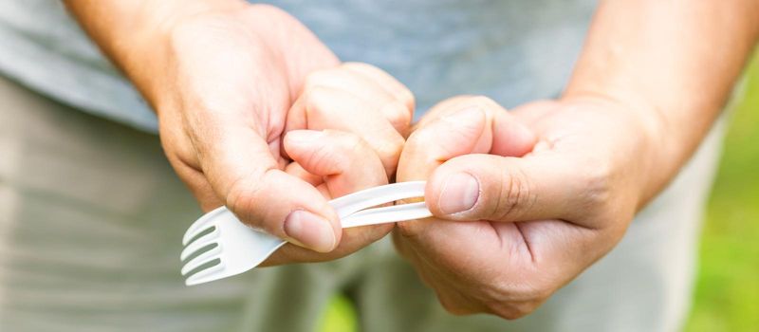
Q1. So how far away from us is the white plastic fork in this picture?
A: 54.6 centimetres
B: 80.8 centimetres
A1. A: 54.6 centimetres

